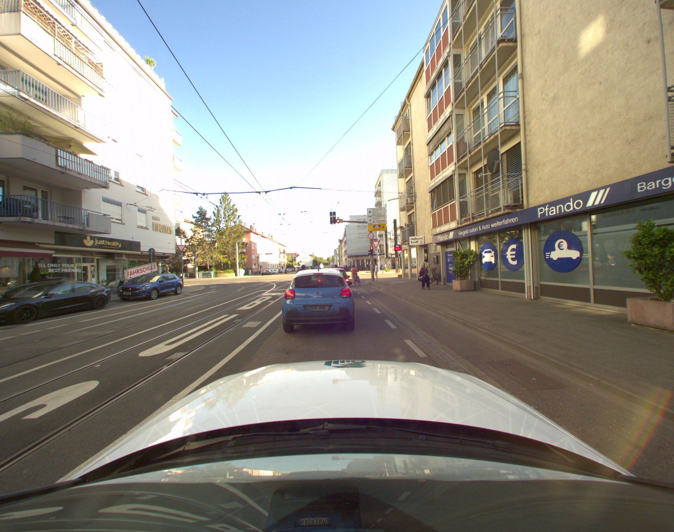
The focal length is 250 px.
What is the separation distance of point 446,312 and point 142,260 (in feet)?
82.8

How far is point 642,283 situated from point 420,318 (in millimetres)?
4264

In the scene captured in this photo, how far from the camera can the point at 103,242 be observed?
16577 millimetres

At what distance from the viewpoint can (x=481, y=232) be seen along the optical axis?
10.6 metres

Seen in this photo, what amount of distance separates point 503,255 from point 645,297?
4901mm

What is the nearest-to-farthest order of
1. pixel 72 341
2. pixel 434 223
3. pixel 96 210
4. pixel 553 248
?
pixel 72 341 → pixel 553 248 → pixel 434 223 → pixel 96 210

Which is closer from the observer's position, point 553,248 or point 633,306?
point 633,306

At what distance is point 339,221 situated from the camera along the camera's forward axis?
76.0 feet

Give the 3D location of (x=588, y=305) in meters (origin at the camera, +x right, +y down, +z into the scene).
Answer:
(6.36, 1.04, 6.49)

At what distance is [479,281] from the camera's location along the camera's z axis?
11.3m

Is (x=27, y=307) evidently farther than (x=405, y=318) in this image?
Yes

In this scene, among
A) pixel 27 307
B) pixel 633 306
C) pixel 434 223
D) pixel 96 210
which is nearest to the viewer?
pixel 633 306

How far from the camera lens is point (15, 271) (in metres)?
12.6

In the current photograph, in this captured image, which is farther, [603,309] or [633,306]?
[603,309]

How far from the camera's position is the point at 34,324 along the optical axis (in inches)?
351

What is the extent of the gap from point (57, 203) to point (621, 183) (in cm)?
2466

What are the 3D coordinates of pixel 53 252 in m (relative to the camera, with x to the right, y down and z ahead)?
(-14.67, -0.61, 12.83)

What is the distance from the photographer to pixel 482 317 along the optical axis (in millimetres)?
6384

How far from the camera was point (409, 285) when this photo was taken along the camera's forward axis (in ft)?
52.2

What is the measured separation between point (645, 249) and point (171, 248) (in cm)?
2866

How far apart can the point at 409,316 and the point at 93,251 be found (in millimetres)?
19762

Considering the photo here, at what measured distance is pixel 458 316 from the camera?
666 cm

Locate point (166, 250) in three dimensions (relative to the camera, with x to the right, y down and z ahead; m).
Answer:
(-15.95, -1.29, 23.00)
